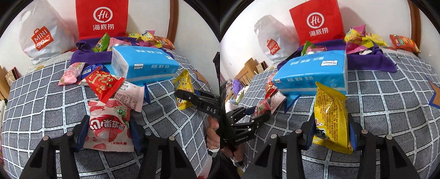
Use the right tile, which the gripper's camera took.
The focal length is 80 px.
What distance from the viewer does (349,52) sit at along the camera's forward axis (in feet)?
0.779

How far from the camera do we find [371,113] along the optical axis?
11.7 cm

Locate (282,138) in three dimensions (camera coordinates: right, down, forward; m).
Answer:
(-0.048, 0.045, 0.065)

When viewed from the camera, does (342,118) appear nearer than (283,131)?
Yes

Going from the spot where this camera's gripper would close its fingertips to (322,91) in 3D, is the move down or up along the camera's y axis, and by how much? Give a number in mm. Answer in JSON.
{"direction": "up", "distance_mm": 39}

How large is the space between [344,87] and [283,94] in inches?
5.63

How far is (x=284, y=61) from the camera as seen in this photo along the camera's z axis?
0.882ft

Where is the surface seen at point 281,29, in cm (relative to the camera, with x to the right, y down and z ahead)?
(-25.8, -33.5, 28.5)

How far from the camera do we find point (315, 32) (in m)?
0.313

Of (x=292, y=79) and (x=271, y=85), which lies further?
(x=271, y=85)

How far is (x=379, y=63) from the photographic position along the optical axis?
0.553 feet

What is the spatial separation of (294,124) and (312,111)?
41 millimetres

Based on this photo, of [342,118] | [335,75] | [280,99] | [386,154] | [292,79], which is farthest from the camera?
[280,99]

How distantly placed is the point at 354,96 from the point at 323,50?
0.170m

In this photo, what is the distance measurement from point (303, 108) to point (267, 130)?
0.094m

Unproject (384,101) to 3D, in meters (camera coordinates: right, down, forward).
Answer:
(0.090, 0.014, 0.125)

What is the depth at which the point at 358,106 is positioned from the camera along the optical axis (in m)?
0.131

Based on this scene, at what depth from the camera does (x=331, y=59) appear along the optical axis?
0.442ft

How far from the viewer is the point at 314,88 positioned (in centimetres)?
14.9

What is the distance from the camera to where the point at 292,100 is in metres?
0.169

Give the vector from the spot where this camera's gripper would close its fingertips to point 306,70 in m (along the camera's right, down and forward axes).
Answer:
(-0.043, -0.075, 0.002)

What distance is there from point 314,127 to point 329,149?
0.119 ft

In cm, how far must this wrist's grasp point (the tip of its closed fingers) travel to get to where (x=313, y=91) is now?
6.0

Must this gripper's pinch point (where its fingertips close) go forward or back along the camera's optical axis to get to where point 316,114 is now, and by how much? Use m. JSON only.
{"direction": "back", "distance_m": 0.039}

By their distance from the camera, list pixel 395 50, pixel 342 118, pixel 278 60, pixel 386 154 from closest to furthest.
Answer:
1. pixel 386 154
2. pixel 342 118
3. pixel 395 50
4. pixel 278 60

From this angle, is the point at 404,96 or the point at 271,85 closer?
the point at 404,96

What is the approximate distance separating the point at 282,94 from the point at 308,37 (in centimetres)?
32.6
